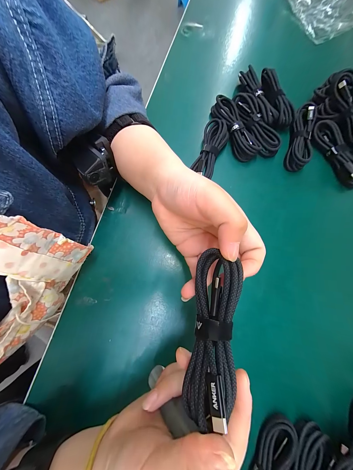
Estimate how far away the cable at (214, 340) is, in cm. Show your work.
Endpoints: (217, 249), (205, 432)
Physical size ≈ 12.2 cm
Size in pixels = √((217 − 205)² + (432 − 249)²) = 183 px
Focal length ≈ 170 px
Depth = focal length × physical size / size in pixels = 170 × 12.2 / 183 = 11.3 cm
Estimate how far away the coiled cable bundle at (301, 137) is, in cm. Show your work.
Endpoints: (309, 101), (294, 172)
Physical size ≈ 11.8 cm
Size in pixels = √((309 − 294)² + (172 − 101)²) = 73 px
Depth = focal length × physical size / size in pixels = 170 × 11.8 / 73 = 27.5 cm
